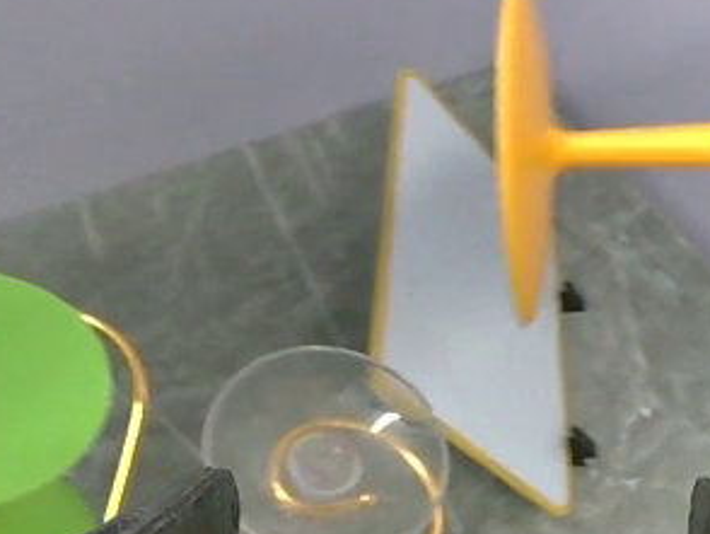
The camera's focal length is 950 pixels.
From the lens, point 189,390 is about 66.4 cm away.
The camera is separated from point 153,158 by 77.8 cm.
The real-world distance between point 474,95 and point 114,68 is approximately 39.2 cm.
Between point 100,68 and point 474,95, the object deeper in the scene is point 474,95.
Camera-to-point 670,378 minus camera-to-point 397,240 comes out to 17.0 cm.
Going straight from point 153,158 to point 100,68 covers 11.1 cm.
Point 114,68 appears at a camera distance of 68.8 cm.
